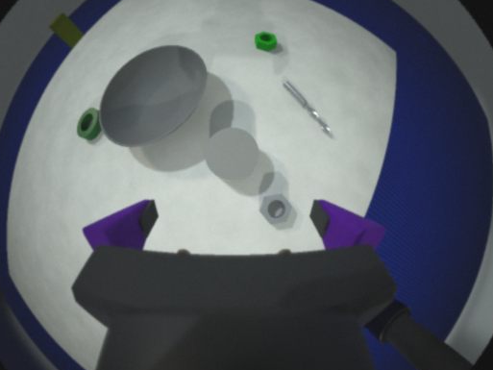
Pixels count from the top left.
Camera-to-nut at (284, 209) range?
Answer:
about 20.1 cm
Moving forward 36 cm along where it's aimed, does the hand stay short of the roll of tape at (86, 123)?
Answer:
no
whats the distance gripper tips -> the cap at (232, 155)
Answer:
about 9.4 cm
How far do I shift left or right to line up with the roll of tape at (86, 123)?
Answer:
25.5 cm left
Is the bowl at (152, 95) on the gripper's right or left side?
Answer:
left
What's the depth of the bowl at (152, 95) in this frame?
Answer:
about 22.0 cm
